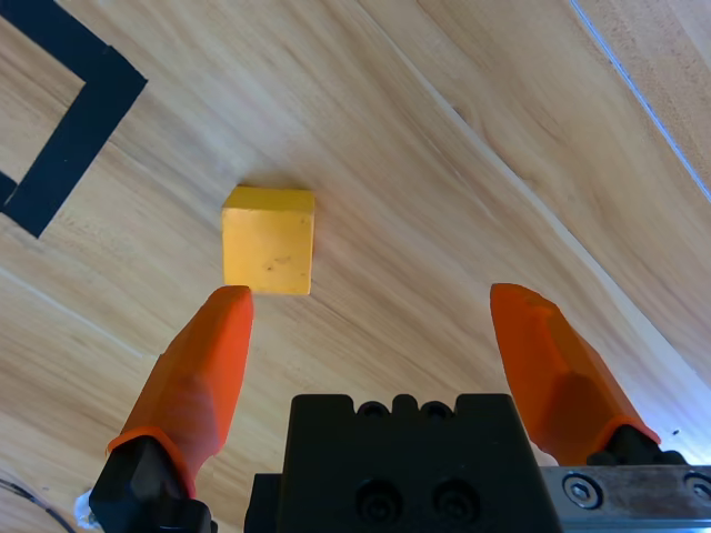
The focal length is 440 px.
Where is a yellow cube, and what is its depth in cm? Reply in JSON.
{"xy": [268, 222], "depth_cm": 18.6}
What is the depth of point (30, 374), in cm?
25.6
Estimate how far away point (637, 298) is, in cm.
25.9
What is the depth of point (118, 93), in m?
0.20
